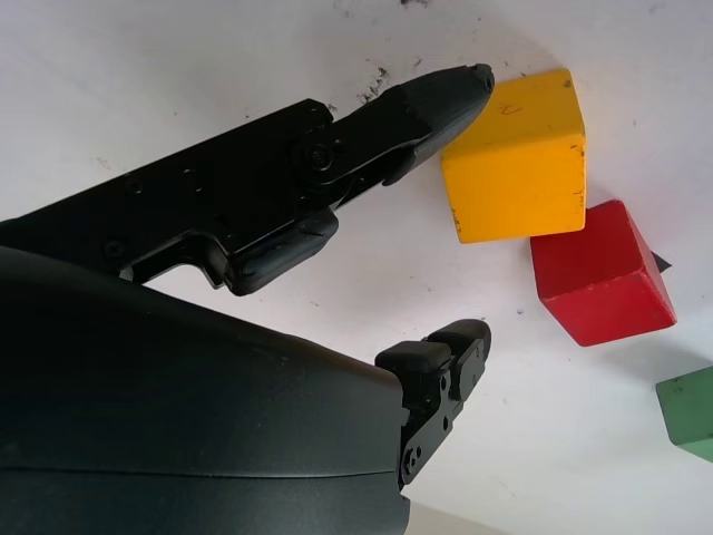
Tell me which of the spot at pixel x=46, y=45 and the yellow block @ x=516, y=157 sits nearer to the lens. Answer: the yellow block @ x=516, y=157
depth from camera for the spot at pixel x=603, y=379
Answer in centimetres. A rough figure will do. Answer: 33 centimetres
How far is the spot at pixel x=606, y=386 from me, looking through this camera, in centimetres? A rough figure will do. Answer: 34 centimetres
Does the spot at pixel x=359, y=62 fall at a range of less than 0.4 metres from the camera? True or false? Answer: true
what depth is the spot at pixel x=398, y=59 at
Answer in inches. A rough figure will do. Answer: 7 inches
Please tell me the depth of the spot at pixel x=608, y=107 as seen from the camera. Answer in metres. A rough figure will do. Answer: 0.18 metres
